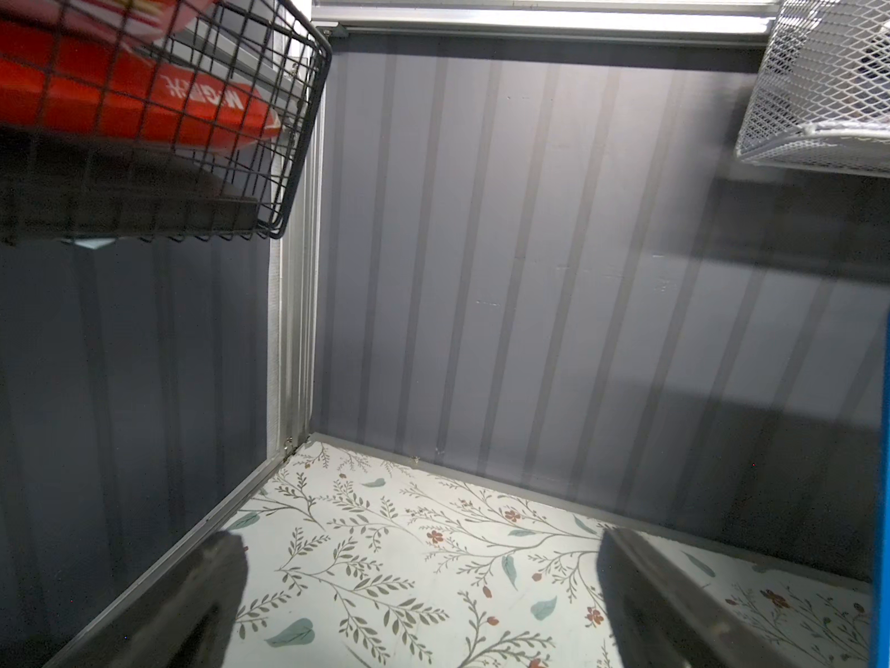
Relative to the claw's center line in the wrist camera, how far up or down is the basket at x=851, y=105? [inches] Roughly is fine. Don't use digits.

Four inches up.

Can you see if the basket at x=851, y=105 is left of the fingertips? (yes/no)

No.

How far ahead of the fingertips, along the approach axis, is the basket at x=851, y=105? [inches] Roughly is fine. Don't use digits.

Eight inches.

